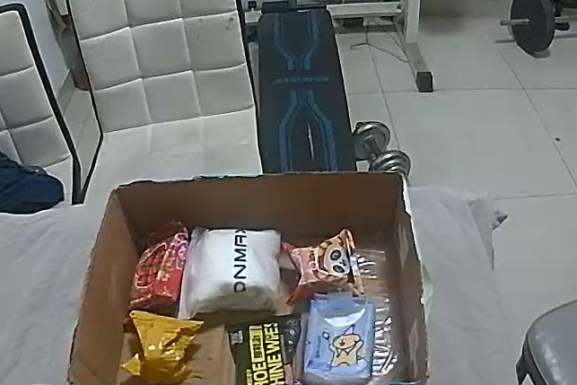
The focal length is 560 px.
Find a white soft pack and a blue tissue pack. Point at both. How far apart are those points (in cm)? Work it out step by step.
White soft pack: at (235, 274), depth ≈ 58.3 cm
Blue tissue pack: at (343, 344), depth ≈ 55.1 cm
Offset across the image ≈ 13.1 cm
Depth offset = 58.3 - 55.1 = 3.2 cm
Distance = sqrt(offset across the image^2 + depth offset^2) = sqrt(13.1^2 + 3.2^2) = 13.5 cm
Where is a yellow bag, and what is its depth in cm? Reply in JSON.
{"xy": [161, 348], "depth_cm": 54.2}
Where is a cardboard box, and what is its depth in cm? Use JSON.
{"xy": [108, 281], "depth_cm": 57.7}
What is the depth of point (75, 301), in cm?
64.2
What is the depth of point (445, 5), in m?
2.320
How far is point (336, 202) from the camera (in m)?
0.631
